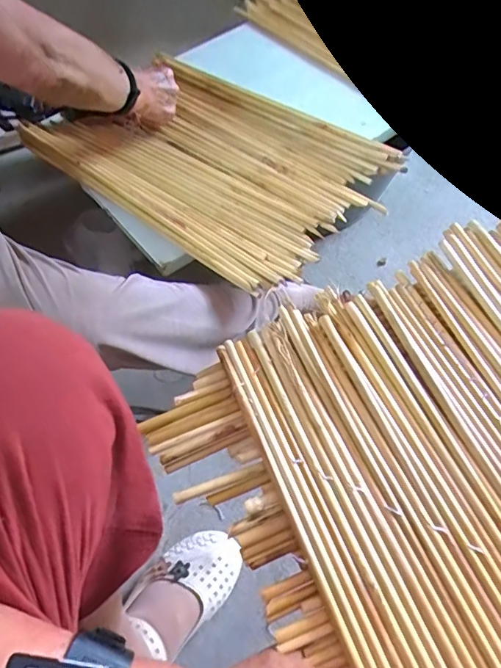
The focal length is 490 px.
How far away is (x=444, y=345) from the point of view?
0.41 m

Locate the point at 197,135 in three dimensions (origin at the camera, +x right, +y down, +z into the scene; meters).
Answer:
(-0.086, -0.326, 0.806)

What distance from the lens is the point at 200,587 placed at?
564 mm

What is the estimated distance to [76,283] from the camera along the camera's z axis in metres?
0.48

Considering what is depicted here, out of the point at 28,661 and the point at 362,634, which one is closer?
the point at 28,661

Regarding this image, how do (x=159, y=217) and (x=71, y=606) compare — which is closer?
(x=71, y=606)

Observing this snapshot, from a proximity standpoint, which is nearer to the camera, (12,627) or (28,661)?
(28,661)

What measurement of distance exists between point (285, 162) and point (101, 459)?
561 millimetres

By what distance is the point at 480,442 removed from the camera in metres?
0.36

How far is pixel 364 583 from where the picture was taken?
32.1cm

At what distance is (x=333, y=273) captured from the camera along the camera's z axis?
0.90 meters

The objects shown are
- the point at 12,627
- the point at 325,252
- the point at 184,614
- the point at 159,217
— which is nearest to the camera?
the point at 12,627

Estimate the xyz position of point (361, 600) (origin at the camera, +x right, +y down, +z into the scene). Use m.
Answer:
(0.072, 0.172, 0.317)

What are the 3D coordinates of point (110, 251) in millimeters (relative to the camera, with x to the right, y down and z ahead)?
(-249, -147, 875)

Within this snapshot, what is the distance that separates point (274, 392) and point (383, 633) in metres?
0.18

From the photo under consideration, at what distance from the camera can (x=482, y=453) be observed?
35.9cm

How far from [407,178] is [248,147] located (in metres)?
0.39

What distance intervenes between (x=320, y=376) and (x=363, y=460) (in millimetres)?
76

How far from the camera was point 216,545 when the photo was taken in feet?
1.98

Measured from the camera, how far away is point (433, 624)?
1.014 feet

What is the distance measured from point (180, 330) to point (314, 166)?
346mm

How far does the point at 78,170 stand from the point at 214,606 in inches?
25.47

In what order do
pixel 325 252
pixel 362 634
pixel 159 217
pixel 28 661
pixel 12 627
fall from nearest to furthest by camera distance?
pixel 28 661
pixel 12 627
pixel 362 634
pixel 159 217
pixel 325 252
